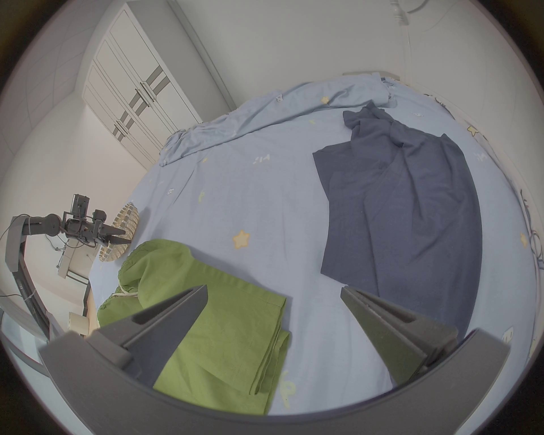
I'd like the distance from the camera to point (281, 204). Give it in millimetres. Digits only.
272
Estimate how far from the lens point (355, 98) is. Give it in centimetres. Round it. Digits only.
38
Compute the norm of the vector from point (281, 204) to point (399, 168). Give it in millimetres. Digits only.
234
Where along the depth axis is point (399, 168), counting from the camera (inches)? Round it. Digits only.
8
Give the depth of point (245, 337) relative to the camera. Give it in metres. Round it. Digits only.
0.15
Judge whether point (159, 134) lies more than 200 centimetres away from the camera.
nope
